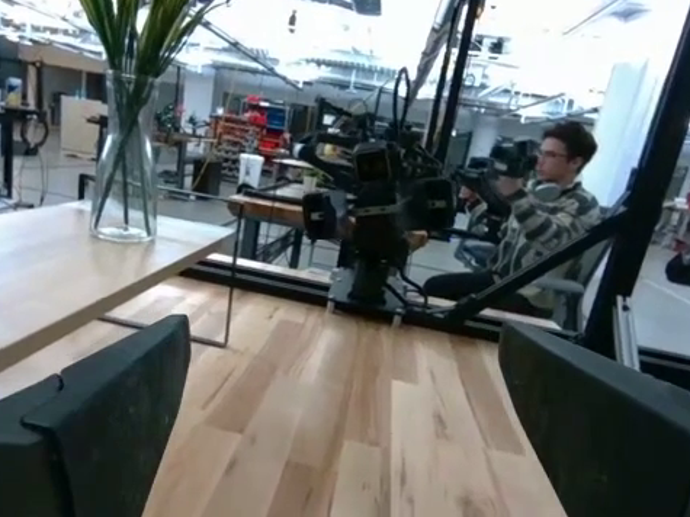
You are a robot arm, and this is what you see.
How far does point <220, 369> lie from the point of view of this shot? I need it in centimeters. about 52.2 cm
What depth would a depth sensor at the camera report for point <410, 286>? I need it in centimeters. about 83.4 cm
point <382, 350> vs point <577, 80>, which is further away point <577, 80>
